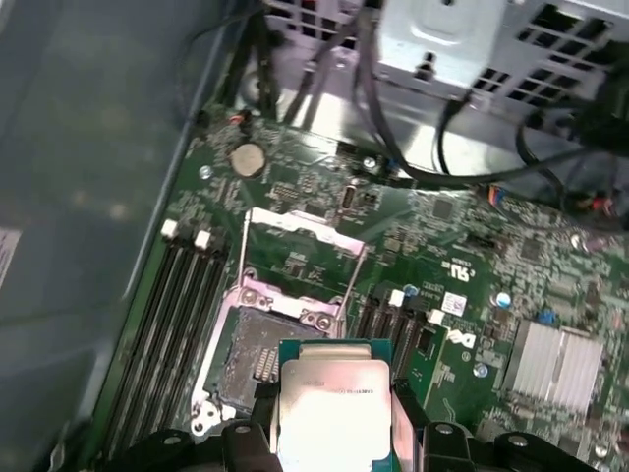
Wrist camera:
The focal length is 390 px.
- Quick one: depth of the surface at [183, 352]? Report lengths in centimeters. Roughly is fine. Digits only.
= 23
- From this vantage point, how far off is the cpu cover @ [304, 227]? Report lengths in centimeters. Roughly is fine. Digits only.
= 24
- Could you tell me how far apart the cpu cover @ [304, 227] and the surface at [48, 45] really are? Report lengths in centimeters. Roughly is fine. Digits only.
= 15
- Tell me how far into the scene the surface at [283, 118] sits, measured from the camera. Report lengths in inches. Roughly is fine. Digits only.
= 10
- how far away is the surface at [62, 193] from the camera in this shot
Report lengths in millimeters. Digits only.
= 151
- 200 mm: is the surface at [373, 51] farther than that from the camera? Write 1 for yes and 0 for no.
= 0
